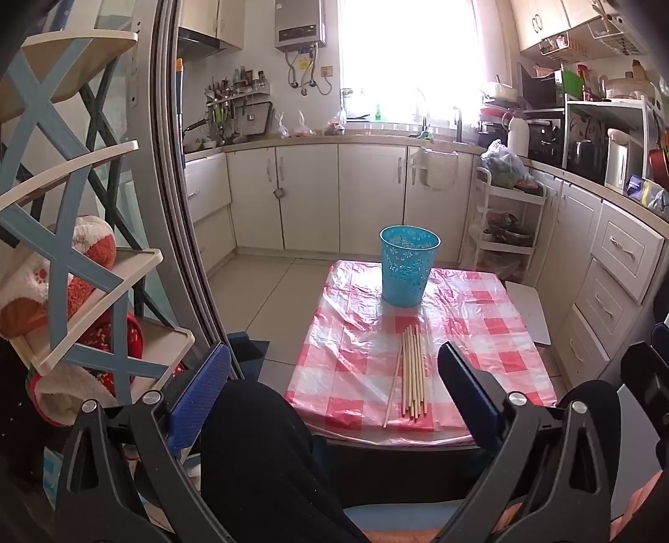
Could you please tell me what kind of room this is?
A kitchen.
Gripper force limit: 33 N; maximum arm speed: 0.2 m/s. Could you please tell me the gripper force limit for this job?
33 N.
Could you estimate how far the blue perforated plastic basket at 410,272 is from the camera in inches?
20.8 inches
camera to the spot at pixel 335,318 distance pls
Use inches.
22.0 inches
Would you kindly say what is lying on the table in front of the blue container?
A group of thin wooden sticks.
Tell me whether the spot at pixel 369,244 is closer to the camera than the spot at pixel 439,151. Write 1 for yes and 0 for no.
0
Depth order question: does the spot at pixel 378,407 come after the crinkled red-and-white checked plastic cloth at 494,334 going away from the camera? Write 1 for yes and 0 for no.
0
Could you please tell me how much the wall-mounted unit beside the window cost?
I'm sorry, but the photo can't show what it cost.
